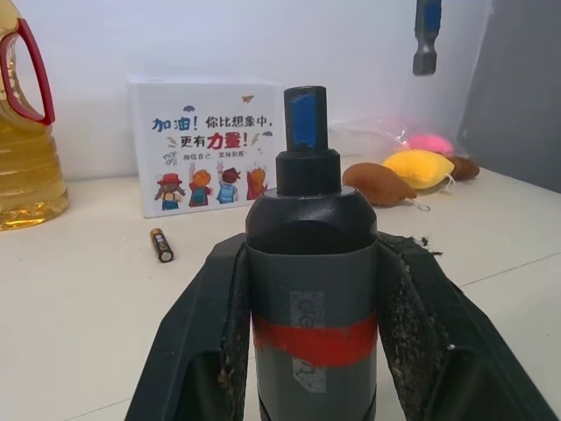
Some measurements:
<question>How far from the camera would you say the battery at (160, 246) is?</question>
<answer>From the viewpoint of this photo, the battery at (160, 246) is 32.5 cm away.</answer>
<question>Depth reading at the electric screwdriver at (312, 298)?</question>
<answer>The depth of the electric screwdriver at (312, 298) is 7.9 cm.</answer>
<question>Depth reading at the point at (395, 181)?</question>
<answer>The camera is separated from the point at (395, 181) by 46.7 cm.</answer>
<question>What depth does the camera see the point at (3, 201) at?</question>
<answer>Along the camera's viewing axis, the point at (3, 201) is 35.0 cm out.</answer>
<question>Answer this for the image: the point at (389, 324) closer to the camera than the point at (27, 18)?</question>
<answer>Yep.</answer>
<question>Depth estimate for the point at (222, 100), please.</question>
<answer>Relative to the camera, the point at (222, 100) sits at a depth of 37.9 cm.</answer>
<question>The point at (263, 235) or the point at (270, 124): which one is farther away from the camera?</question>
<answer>Seen from the camera, of the point at (263, 235) and the point at (270, 124) the further one is the point at (270, 124).</answer>
